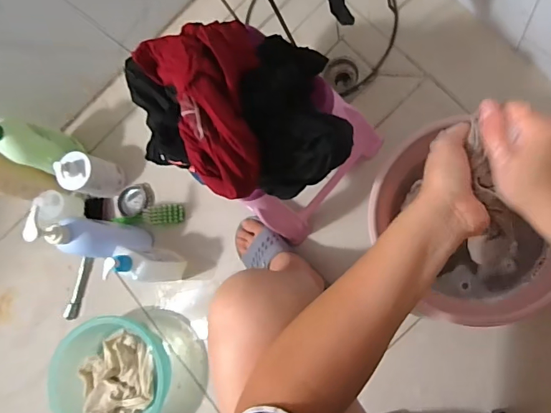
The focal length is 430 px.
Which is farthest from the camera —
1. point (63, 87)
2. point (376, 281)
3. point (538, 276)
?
point (63, 87)

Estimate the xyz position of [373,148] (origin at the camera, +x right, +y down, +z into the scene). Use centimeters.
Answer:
(21.1, -12.2, 87.8)

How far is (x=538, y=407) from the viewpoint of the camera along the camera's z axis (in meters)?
0.754

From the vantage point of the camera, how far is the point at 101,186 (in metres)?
1.058

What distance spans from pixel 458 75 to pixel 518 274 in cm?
46.1

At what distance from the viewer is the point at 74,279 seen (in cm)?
113.9

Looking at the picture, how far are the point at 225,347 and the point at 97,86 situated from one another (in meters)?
0.929

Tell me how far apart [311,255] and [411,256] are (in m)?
0.591

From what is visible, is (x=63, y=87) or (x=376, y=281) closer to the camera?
(x=376, y=281)

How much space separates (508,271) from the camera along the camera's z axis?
0.724 metres

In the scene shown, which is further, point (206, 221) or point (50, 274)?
point (50, 274)

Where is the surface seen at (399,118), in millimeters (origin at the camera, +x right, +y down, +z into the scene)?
(275, -194, 905)

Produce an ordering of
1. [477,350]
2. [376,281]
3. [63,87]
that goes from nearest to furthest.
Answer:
[376,281] < [477,350] < [63,87]

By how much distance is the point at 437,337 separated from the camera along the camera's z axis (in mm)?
818

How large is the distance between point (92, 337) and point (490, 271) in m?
0.859

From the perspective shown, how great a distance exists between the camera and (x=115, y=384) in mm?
1001

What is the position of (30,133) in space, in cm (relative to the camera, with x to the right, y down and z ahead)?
(-50.4, -15.3, 101.1)

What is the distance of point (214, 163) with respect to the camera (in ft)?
1.683

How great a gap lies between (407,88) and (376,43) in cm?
14.2

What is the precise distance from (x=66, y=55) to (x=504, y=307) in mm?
1085

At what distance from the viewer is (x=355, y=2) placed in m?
0.959

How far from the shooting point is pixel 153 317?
1030 millimetres

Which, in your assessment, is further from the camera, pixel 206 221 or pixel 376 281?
pixel 206 221
